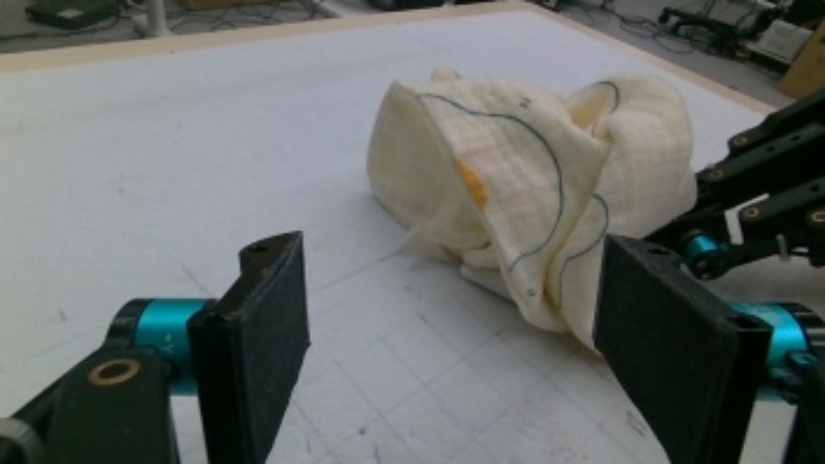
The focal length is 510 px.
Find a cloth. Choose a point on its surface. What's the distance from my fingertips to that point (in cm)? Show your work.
Where the fingertips would meet: pixel (446, 278), depth: about 11.4 cm
Cloth: pixel (518, 169), depth: about 19.1 cm
Ahead = object depth - fingertip depth = 19.1 - 11.4 = 7.7 cm
Right of the fingertips: about 3.4 cm
Down from the fingertips: about -3.6 cm
Straight-line distance = sqrt(ahead^2 + right^2 + down^2) = sqrt(7.7^2 + 3.4^2 + (-3.6)^2) = 9.2 cm
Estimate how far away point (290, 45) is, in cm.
37.8
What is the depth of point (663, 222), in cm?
19.8
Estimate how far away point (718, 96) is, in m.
0.454
